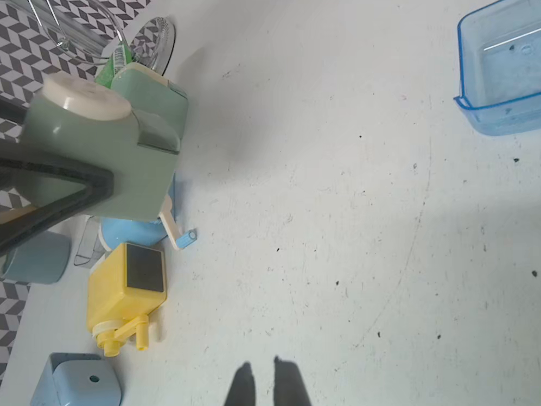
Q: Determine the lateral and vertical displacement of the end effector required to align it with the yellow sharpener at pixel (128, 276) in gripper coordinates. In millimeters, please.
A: Left: 96 mm and down: 136 mm.
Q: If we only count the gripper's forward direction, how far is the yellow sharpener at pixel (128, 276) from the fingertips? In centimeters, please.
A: 18.0 cm.
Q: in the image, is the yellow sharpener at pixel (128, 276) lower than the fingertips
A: No.
